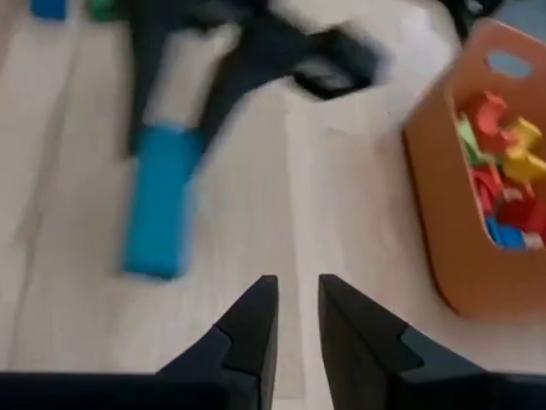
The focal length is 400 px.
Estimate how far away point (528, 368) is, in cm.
38.3
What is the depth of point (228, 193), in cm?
33.0
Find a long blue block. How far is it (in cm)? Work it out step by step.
Location: (170, 149)
Endpoints: (133, 197), (191, 206)
Span in pixels = sqrt((191 - 133)^2 + (206 - 197)^2) = 59 px
Real span ≈ 2.4 cm
Distance from the camera = focal length * real span / span in pixels = 400 * 2.4 / 59 = 16.3 cm
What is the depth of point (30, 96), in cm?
29.5
